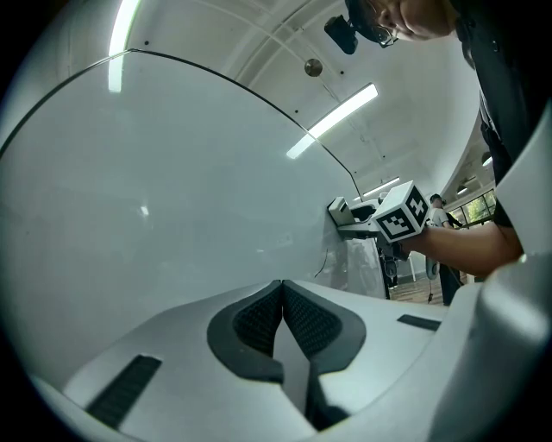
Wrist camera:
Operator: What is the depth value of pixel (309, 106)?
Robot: 1856mm
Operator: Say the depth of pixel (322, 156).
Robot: 498mm
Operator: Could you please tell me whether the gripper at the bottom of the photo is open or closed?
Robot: The gripper is closed, with its finger tips touching.
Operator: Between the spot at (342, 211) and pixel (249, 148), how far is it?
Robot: 260mm
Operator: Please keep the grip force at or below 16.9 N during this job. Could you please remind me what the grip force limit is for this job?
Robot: The grip force limit is 16.9 N.
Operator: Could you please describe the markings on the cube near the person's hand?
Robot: The cube has black-and-white blocky square markers on its faces.
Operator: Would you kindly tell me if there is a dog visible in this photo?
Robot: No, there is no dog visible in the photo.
